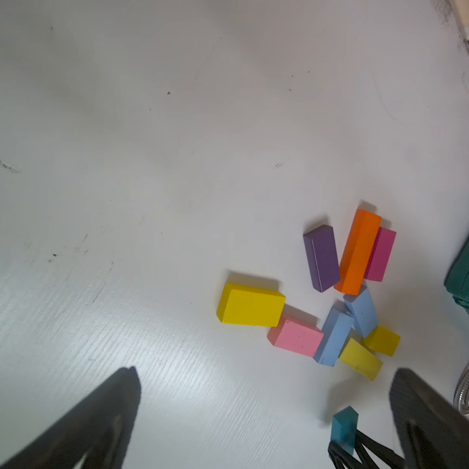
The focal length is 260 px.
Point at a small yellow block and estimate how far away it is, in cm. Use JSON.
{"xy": [249, 306], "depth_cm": 23.4}
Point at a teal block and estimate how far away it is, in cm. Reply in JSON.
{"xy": [345, 417], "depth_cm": 33.4}
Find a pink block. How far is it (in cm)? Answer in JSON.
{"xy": [384, 238], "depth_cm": 30.4}
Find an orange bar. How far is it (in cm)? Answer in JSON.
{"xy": [366, 223], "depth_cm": 28.6}
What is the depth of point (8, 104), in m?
0.147
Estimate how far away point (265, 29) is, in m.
0.206
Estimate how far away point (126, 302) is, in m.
0.197
